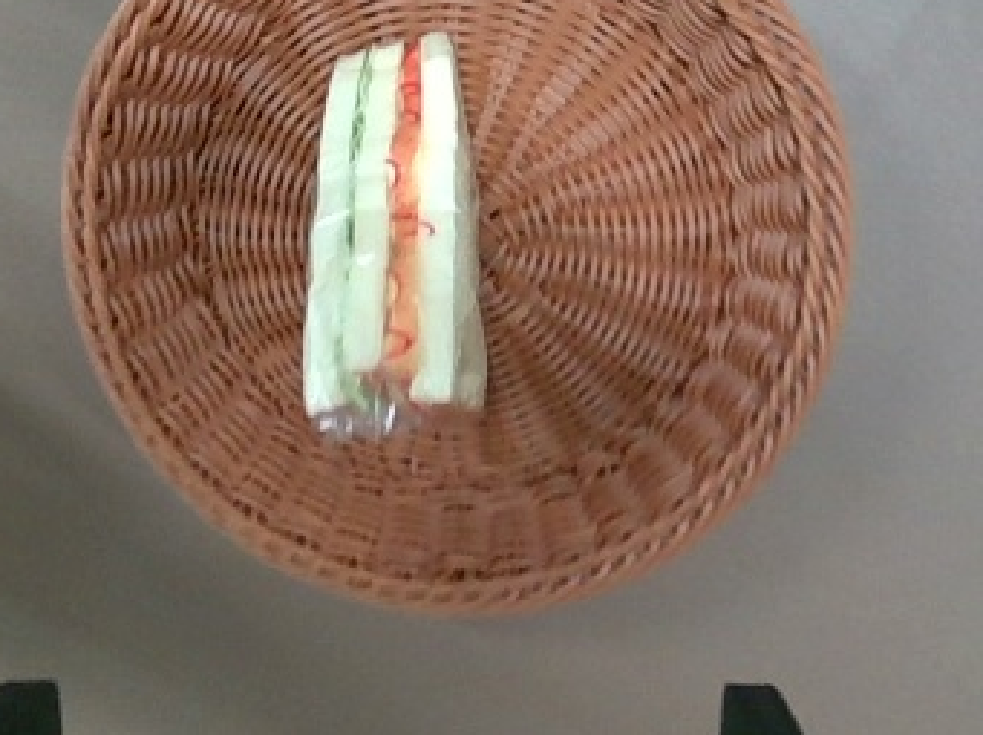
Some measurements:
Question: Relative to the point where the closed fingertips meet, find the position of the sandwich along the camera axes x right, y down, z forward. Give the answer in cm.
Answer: (-1.8, -8.6, 20.9)

